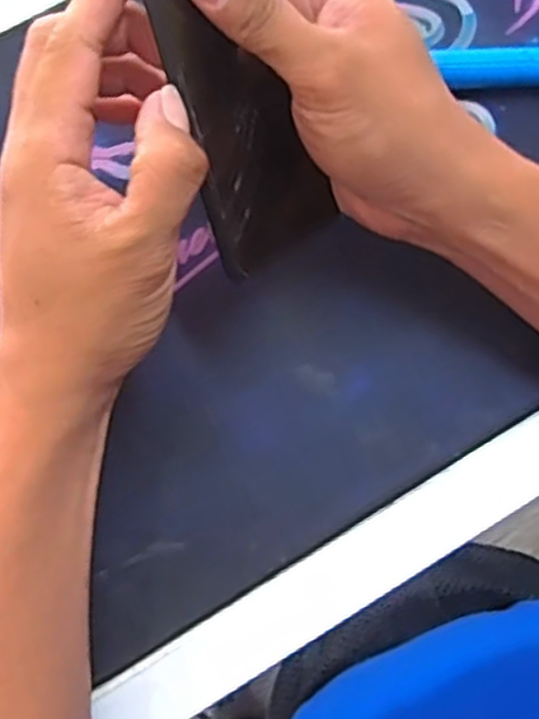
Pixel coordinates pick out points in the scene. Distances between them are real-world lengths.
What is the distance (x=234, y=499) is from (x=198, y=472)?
19 millimetres

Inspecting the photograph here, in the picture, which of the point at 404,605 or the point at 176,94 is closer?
the point at 176,94

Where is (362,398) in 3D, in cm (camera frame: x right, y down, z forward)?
(4.1, 1.7, 35.7)

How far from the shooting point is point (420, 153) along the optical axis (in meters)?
0.286

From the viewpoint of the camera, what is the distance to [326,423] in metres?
0.356

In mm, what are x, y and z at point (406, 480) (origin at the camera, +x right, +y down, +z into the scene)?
(58, 51, 353)

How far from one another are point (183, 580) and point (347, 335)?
0.128 m

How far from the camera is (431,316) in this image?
0.357 meters

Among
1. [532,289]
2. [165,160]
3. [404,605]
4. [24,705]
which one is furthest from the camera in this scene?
[404,605]

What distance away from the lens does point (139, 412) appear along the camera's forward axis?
0.350 metres

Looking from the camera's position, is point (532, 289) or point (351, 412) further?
point (351, 412)

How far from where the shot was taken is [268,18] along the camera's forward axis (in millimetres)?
269

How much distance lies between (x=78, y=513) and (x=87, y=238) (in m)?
0.105

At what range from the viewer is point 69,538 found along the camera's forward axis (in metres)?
0.296

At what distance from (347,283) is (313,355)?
0.119ft

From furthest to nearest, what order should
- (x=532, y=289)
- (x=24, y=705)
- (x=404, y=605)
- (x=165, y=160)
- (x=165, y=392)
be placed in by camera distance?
(x=404, y=605)
(x=165, y=392)
(x=532, y=289)
(x=24, y=705)
(x=165, y=160)

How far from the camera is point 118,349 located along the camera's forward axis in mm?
283

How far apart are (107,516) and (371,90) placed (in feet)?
0.669

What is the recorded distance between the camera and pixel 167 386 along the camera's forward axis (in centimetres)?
35.2

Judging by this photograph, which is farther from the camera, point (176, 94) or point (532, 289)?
point (532, 289)

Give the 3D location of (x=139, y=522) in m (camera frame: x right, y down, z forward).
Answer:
(-0.056, 0.069, 0.344)

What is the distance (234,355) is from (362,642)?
0.207 m

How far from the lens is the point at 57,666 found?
0.951 ft
